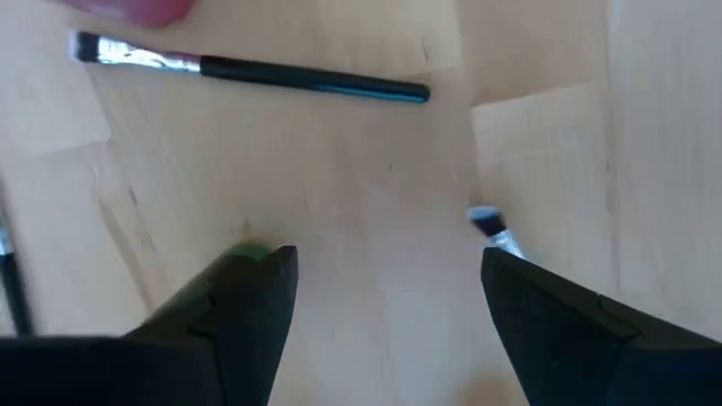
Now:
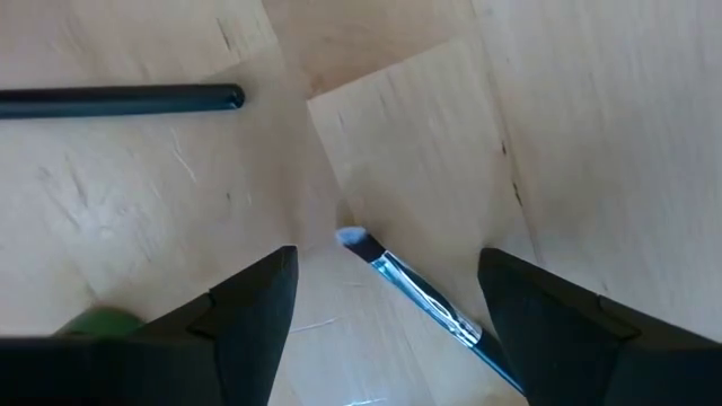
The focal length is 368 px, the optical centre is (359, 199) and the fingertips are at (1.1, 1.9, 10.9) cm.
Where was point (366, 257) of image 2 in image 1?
[487, 232]
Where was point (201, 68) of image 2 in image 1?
[400, 69]
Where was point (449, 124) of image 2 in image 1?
[572, 142]
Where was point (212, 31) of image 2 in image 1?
[416, 45]
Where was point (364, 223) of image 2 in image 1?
[495, 205]
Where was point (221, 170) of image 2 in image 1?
[390, 147]
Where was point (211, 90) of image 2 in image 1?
[407, 87]
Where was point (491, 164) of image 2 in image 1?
[596, 176]
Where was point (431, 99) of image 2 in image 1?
[563, 122]
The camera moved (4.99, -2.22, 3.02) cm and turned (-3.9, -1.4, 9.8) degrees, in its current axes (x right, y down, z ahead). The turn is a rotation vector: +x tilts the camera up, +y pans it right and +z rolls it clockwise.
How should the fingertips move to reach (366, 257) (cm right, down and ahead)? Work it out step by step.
In image 1: (487, 232)
Lens distortion: small
Corrected for the turn = (487, 232) rotated by (3.9, 1.4, -9.8) degrees = (499, 184)
Shift in x = 499 - 366 = 133 px
Pixels from centre = 499 - 359 = 140 px
Depth = (focal length * move right - pixels from centre * move ahead) / shift = (368 * 4.99 - 140 * 3.02) / 133 = (1836.32 - 422.8) / 133 = 1413.52 / 133 = 10.6 cm
Right of the camera = (x - centre x) * depth / focal length = (366 - 359) * 10.6 / 368 = 0.2 cm
Down from the camera = (y - centre y) * depth / focal length = (257 - 199) * 10.6 / 368 = 1.7 cm
Offset = (right, down, depth) - fingertips = (0.2, 1.7, 10.6) - (1.1, 1.9, 10.9) = (-0.9, -0.2, -0.3) cm
Between the fingers? yes
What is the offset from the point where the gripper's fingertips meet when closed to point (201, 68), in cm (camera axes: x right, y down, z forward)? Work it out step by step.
In image 1: (400, 69)
Lens distortion: small
Corrected for the turn = (400, 69) rotated by (3.9, 1.4, -9.8) degrees = (385, 34)
Shift in x = 385 - 201 = 184 px
Pixels from centre = 385 - 359 = 26 px
Depth = (focal length * move right - pixels from centre * move ahead) / shift = (368 * 4.99 - 26 * 3.02) / 184 = (1836.32 - 78.52) / 184 = 1757.8 / 184 = 9.6 cm
Right of the camera = (x - centre x) * depth / focal length = (201 - 359) * 9.6 / 368 = -4.1 cm
Down from the camera = (y - centre y) * depth / focal length = (68 - 199) * 9.6 / 368 = -3.4 cm
Offset = (right, down, depth) - fingertips = (-4.1, -3.4, 9.6) - (1.1, 1.9, 10.9) = (-5.2, -5.3, -1.3) cm
Between the fingers? no
